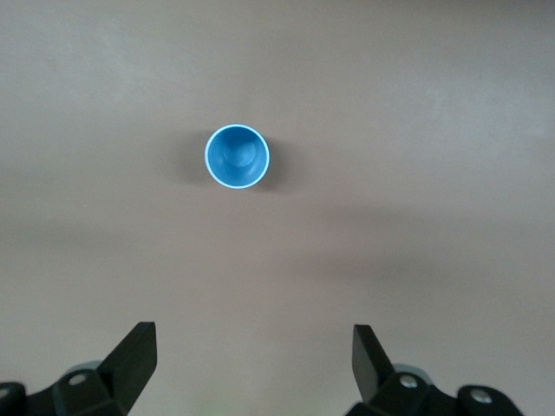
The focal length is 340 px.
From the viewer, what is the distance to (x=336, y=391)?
627 mm

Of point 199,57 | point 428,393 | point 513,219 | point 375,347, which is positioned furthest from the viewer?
point 513,219

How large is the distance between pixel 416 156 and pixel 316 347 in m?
0.37

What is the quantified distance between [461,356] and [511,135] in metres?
0.41

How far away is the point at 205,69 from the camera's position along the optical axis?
0.48 metres

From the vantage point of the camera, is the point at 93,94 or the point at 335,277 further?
the point at 335,277

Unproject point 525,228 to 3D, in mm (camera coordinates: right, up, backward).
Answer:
(420, -32, -567)

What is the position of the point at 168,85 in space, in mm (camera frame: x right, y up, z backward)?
(-161, 180, -484)

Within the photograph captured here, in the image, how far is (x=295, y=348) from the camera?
0.60 meters

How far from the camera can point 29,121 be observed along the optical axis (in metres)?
0.48

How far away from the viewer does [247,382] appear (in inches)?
24.08

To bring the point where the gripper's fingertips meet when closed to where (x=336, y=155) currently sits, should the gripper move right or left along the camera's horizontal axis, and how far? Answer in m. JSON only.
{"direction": "right", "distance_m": 0.098}

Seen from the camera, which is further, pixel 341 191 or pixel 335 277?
pixel 335 277

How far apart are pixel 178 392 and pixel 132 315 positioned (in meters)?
0.17

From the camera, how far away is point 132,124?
1.622 ft

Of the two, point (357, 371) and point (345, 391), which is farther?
point (345, 391)

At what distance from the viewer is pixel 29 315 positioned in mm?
558

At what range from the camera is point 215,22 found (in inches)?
18.39

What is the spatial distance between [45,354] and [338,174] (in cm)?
58.7

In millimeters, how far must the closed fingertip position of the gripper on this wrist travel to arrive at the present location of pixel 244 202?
378

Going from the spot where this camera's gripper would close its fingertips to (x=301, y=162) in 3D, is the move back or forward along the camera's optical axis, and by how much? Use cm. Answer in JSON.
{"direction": "forward", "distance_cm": 35.8}

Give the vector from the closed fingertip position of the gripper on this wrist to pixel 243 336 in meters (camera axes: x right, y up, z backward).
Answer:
(-0.053, -0.164, -0.424)

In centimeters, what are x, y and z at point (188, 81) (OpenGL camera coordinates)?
(-13.2, 18.6, -48.4)

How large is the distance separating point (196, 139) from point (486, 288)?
1.828 ft

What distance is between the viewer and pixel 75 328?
0.57 metres

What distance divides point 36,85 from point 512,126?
2.349 feet

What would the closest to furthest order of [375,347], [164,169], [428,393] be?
[428,393]
[375,347]
[164,169]
